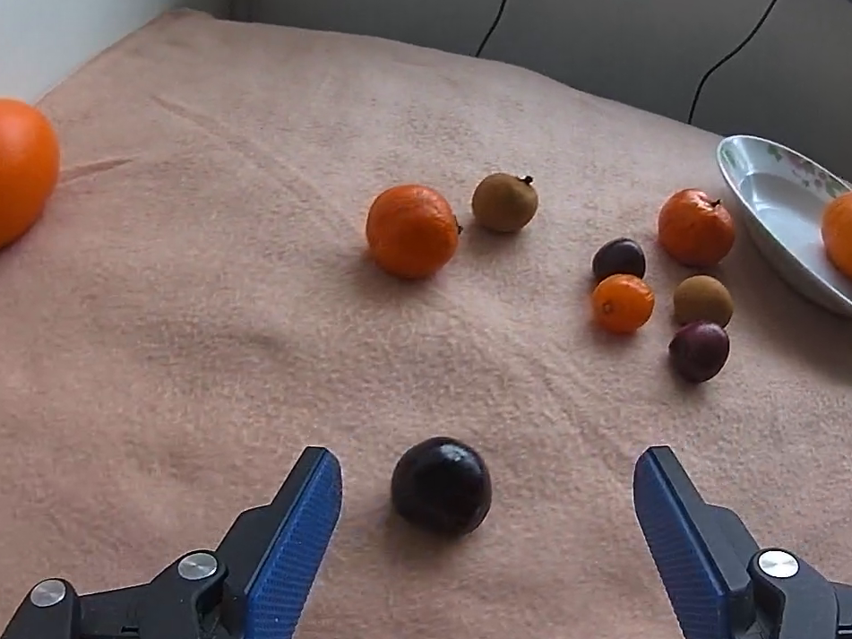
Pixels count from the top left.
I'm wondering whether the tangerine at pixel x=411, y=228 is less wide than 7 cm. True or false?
true

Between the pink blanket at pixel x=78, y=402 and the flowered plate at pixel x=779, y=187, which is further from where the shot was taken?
The flowered plate is further away.

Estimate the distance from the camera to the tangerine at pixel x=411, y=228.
The tangerine at pixel x=411, y=228 sits about 20.1 cm away.

